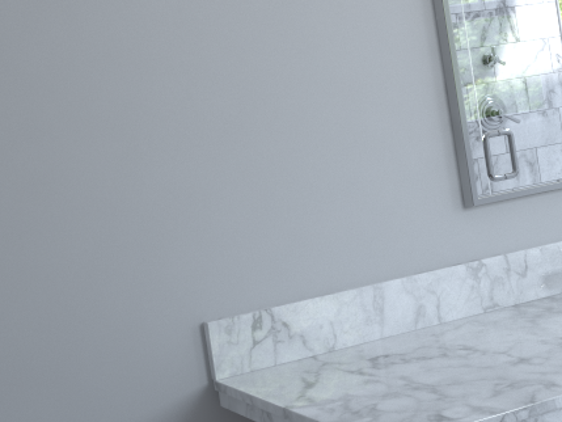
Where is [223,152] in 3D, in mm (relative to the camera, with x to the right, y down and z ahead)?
(-110, -112, 2215)

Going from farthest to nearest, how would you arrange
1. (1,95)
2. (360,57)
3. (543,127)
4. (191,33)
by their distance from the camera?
(543,127) → (360,57) → (191,33) → (1,95)

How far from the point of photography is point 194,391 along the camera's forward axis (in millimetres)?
2199

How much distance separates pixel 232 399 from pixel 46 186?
51 centimetres

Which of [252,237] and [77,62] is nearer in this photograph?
[77,62]

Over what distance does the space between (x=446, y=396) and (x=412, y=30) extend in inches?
33.6

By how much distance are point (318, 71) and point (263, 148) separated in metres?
0.20

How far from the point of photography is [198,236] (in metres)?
2.20

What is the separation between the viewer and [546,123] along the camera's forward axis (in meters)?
2.51

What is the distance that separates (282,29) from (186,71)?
0.22 metres

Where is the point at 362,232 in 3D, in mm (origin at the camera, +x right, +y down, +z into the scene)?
(163, 42, 2348)

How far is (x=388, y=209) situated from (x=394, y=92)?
0.24 m

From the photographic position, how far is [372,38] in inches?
92.6

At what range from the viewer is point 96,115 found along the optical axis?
211cm

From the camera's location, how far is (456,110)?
2.41 meters

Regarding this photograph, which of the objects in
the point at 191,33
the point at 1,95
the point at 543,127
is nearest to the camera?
the point at 1,95

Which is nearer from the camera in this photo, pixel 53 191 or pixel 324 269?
pixel 53 191

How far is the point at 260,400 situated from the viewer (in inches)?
79.3

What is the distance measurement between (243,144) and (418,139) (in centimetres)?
39

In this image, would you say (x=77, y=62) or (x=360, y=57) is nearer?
(x=77, y=62)

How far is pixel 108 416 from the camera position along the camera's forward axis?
2.13 metres

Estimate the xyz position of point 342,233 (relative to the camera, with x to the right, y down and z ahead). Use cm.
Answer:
(12, 4, 233)

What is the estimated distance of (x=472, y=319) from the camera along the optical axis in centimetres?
241
